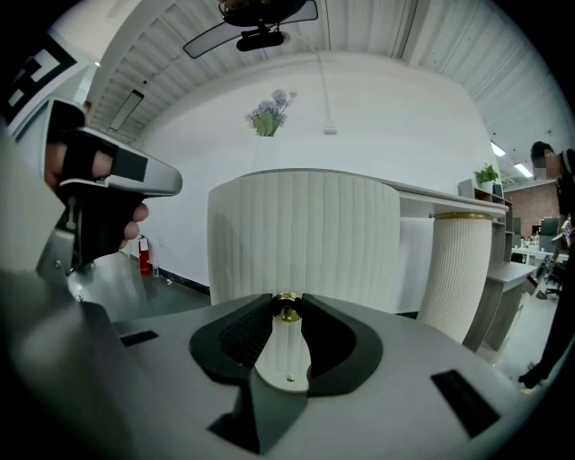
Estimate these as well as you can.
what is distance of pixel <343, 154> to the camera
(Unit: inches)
31.0 inches

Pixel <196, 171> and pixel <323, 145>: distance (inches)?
44.4 inches

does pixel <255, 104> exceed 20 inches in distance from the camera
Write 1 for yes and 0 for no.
1

